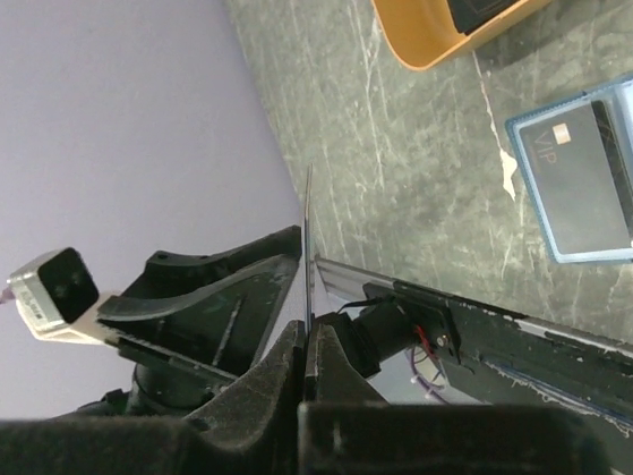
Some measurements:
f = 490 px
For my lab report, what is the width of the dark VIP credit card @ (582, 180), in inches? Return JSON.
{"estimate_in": 2}
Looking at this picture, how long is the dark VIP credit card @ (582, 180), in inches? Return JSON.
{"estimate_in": 3}
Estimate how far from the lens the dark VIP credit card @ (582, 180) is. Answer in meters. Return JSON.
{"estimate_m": 0.29}
